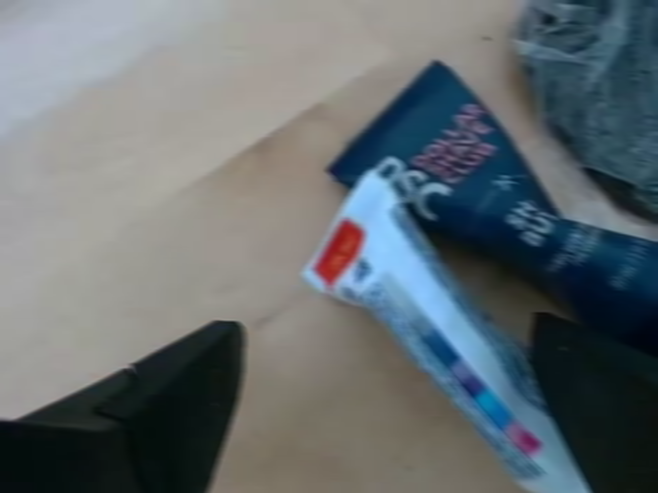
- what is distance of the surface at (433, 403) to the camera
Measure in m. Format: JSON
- {"value_m": 0.112}
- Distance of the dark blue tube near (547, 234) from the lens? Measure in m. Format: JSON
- {"value_m": 0.092}
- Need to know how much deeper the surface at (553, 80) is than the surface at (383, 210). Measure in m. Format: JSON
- {"value_m": 0.023}
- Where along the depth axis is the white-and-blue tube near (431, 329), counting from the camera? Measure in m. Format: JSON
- {"value_m": 0.096}
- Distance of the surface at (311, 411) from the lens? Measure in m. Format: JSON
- {"value_m": 0.113}
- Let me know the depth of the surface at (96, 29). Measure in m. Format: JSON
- {"value_m": 0.142}
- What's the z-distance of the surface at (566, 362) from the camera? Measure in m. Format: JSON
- {"value_m": 0.088}
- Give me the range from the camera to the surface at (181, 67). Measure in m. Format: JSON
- {"value_m": 0.138}
